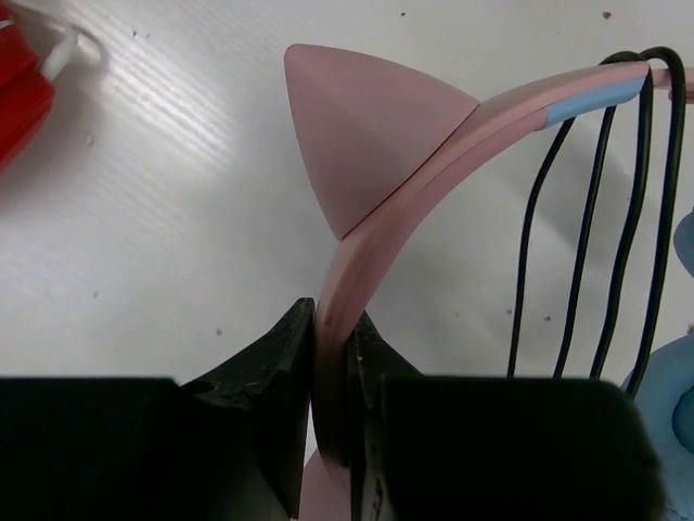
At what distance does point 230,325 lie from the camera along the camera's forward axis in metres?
0.256

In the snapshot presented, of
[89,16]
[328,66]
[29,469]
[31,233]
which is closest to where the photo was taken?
[29,469]

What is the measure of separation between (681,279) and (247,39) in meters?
0.348

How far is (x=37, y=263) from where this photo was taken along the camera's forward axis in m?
0.224

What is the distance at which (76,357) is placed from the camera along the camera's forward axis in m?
0.242

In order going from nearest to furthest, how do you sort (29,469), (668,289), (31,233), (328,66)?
(29,469)
(328,66)
(31,233)
(668,289)

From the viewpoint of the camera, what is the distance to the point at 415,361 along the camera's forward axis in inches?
11.46

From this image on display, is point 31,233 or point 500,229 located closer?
point 31,233

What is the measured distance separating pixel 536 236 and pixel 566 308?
0.064m

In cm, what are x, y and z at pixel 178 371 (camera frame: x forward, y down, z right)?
(25.8, 6.5, -10.2)

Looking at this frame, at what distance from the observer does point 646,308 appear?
315 mm

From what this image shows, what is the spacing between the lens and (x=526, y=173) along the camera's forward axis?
270mm

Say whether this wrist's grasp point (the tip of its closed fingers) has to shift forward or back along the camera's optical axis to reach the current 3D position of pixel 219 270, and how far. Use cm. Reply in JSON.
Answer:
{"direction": "forward", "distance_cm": 9.7}

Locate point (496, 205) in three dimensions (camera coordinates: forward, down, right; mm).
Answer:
(272, -38, 95)

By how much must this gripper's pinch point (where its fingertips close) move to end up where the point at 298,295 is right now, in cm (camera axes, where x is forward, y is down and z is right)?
(11.1, 0.2, -2.3)

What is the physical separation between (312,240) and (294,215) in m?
0.018

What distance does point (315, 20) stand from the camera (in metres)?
0.220

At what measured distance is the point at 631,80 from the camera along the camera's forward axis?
0.091m

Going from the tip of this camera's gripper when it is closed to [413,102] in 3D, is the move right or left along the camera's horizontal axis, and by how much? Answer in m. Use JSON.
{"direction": "right", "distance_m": 0.022}

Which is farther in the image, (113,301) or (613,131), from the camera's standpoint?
(613,131)

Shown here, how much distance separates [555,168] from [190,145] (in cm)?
22.3

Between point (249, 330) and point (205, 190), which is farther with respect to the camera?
point (249, 330)

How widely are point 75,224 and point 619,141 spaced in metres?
0.334

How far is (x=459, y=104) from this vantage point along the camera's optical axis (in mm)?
102

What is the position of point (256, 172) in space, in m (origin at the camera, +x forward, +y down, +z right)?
(0.235, -0.051, -0.050)

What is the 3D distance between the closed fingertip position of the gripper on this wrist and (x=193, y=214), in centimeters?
12.4

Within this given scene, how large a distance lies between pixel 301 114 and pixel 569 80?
6.3 centimetres
